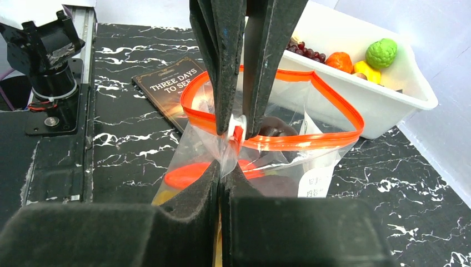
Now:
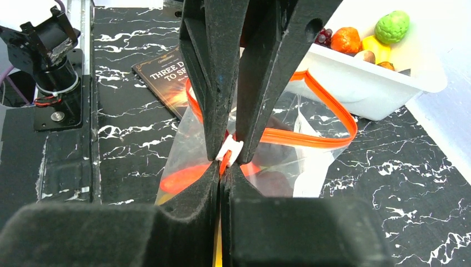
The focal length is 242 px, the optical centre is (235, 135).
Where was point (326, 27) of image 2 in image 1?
[319, 51]
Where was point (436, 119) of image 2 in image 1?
[428, 140]
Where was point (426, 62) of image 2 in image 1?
[416, 83]
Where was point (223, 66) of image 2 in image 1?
moved
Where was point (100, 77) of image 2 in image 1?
[99, 86]
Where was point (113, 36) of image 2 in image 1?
[114, 50]
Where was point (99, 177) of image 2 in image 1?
[91, 185]
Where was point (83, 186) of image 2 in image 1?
[73, 193]
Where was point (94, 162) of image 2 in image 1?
[87, 170]
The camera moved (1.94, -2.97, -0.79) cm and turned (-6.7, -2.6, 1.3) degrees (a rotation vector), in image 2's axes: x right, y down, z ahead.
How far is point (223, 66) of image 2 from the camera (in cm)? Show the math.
In image 1: it moved, so can't triangulate
Depth ≈ 11.0 cm
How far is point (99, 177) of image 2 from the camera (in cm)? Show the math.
In image 1: (91, 185)
Lens distortion: small
Corrected for the turn = (91, 185) rotated by (6.7, 2.6, -1.3) degrees = (109, 158)
Shift in y = 158 − 177 = -19 px
Pixels from centre = 158 − 135 = 23 px
Depth = (focal length × move down − pixels from centre × move ahead) / shift = (242 × (-2.97) − 23 × (-0.79)) / (-19) = (-718.74 − (-18.17)) / (-19) = -700.57 / (-19) = 36.9 cm
